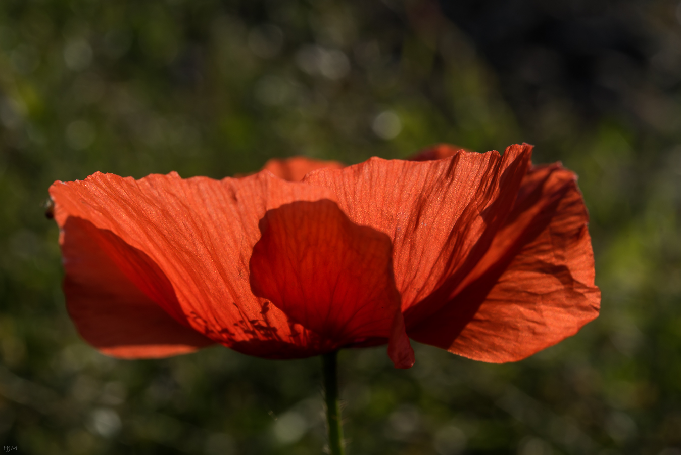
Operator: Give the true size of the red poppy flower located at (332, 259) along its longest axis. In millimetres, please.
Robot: 72 mm
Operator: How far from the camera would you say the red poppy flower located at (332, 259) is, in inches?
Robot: 5.0 in
